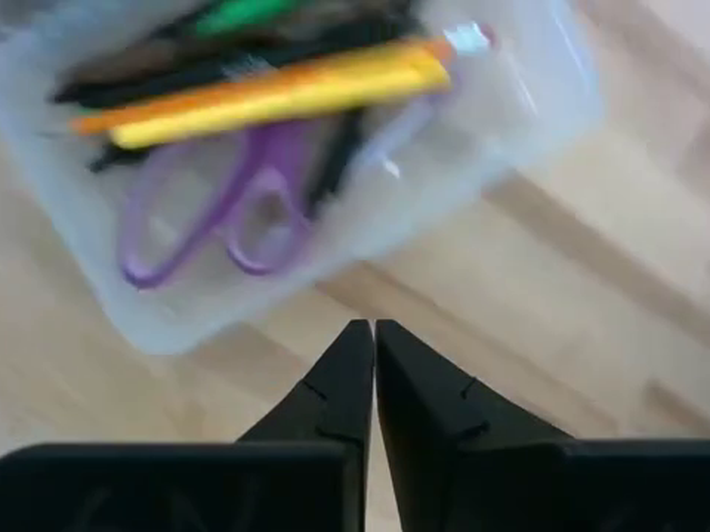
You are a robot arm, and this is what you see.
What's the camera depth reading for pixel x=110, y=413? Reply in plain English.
From the lens, pixel x=110, y=413 is about 8.5 inches away.
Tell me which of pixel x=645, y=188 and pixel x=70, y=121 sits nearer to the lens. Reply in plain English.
Comparing pixel x=645, y=188 with pixel x=70, y=121, the nearer to the camera is pixel x=70, y=121.
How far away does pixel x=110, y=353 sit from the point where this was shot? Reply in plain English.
Pixel x=110, y=353 has a depth from the camera of 8.4 inches.
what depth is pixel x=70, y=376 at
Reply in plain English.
Measured from the camera, pixel x=70, y=376 is 8.4 inches away.
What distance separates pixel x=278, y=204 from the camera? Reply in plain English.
The camera is separated from pixel x=278, y=204 by 8.6 inches.
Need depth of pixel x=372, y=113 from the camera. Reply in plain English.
The depth of pixel x=372, y=113 is 8.7 inches.
